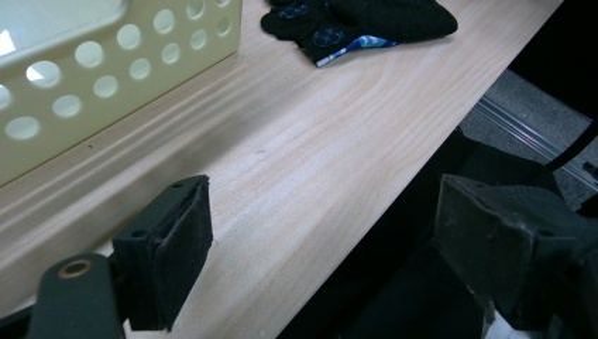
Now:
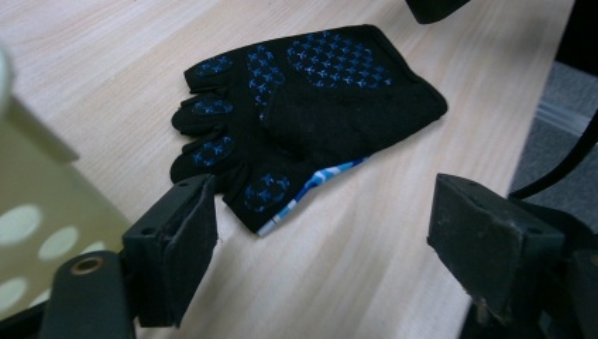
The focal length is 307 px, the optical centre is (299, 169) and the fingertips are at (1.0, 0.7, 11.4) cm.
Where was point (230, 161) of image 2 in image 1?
[305, 19]
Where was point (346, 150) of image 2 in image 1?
[383, 28]
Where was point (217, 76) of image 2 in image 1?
out of view
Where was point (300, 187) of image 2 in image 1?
[350, 41]
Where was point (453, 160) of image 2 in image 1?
[454, 62]
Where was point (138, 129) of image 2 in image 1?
out of view
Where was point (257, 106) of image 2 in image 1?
out of view
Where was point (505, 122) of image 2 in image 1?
[497, 51]
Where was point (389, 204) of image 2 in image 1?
[406, 73]
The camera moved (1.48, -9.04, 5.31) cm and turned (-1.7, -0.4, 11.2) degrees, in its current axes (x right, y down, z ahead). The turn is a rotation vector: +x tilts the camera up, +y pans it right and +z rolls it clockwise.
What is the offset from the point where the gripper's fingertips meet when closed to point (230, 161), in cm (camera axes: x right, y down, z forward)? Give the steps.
Match in image 1: (305, 19)
Lens distortion: small
Without the rotation = (305, 19) rotated by (1.7, 0.4, -11.2) degrees = (277, 9)
Disparity in y = 9 - 161 = -152 px
Pixels from centre = 9 - 169 = -160 px
Depth = (focal length * move down - pixels from centre * move ahead) / disparity = (307 * (-9.04) - (-160) * 5.31) / (-152) = (-2775.28 - (-849.6)) / (-152) = -1925.68 / (-152) = 12.7 cm
Right of the camera = (x - centre x) * depth / focal length = (230 - 299) * 12.7 / 307 = -2.9 cm
Down from the camera = (y - centre y) * depth / focal length = (161 - 169) * 12.7 / 307 = -0.3 cm
Offset = (right, down, depth) - fingertips = (-2.9, -0.3, 12.7) - (1.0, 0.7, 11.4) = (-3.9, -1.0, 1.3) cm
Between the fingers? no
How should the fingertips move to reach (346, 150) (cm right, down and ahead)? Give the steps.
Match in image 1: (383, 28)
Lens distortion: small
Without the rotation = (383, 28) rotated by (1.7, 0.4, -11.2) degrees = (356, 2)
Disparity in y = 2 - 150 = -148 px
Pixels from centre = 2 - 169 = -167 px
Depth = (focal length * move down - pixels from centre * move ahead) / disparity = (307 * (-9.04) - (-167) * 5.31) / (-148) = (-2775.28 - (-886.77)) / (-148) = -1888.51 / (-148) = 12.8 cm
Right of the camera = (x - centre x) * depth / focal length = (346 - 299) * 12.8 / 307 = 2.0 cm
Down from the camera = (y - centre y) * depth / focal length = (150 - 169) * 12.8 / 307 = -0.8 cm
Offset = (right, down, depth) - fingertips = (2.0, -0.8, 12.8) - (1.0, 0.7, 11.4) = (1.0, -1.5, 1.4) cm
Between the fingers? no
